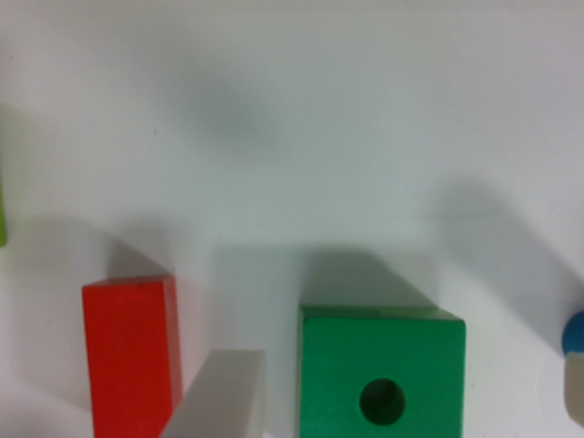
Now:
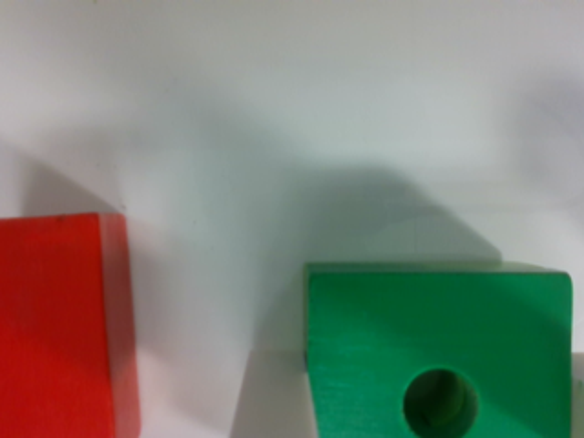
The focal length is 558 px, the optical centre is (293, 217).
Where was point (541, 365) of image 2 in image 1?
[441, 378]
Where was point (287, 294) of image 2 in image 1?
[283, 328]
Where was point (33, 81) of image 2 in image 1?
[114, 186]
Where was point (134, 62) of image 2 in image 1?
[181, 173]
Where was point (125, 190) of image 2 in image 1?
[174, 258]
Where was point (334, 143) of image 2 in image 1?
[315, 225]
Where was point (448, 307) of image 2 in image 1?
[382, 341]
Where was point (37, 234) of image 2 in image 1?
[126, 294]
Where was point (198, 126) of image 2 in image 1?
[223, 215]
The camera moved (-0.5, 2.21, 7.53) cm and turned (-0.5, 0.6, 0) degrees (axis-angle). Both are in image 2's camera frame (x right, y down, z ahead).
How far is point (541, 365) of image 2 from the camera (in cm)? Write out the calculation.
In image 1: (441, 378)
Lens distortion: small
Without the rotation = (441, 378) rotated by (0.5, -0.6, 0) degrees = (434, 372)
Parallax in x = 434 - 541 = -107 px
Pixels from centre = 434 - 293 = 141 px
Depth = (focal length * move right - pixels from centre * move ahead) / parallax = (558 * (-0.5) - 141 * 7.53) / (-107) = (-279 - 1061.73) / (-107) = -1340.73 / (-107) = 12.5 cm
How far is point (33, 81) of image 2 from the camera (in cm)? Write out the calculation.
In image 1: (114, 186)
Lens distortion: small
Without the rotation = (114, 186) rotated by (0.5, -0.6, 0) degrees = (107, 181)
Parallax in y = 181 - 81 = 100 px
Pixels from centre = 181 - 217 = -36 px
Depth = (focal length * move down - pixels from centre * move ahead) / parallax = (558 * 2.21 - (-36) * 7.53) / 100 = (1233.18 - (-271.08)) / 100 = 1504.26 / 100 = 15.0 cm
